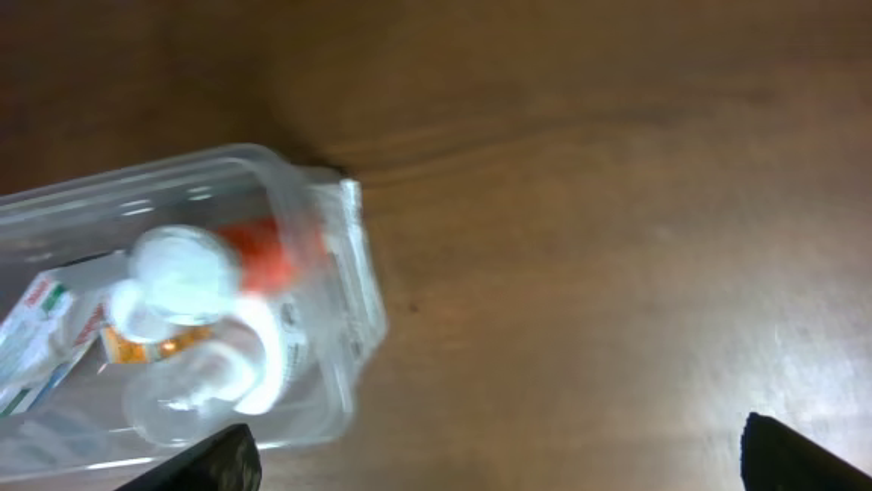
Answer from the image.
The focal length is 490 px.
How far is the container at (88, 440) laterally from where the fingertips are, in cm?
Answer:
29.1 centimeters to the left, approximately.
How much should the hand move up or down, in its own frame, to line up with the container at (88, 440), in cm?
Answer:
Move 19.2 centimeters down.
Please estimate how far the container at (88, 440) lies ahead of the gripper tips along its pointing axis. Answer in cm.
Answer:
Around 20.2 centimeters to go.
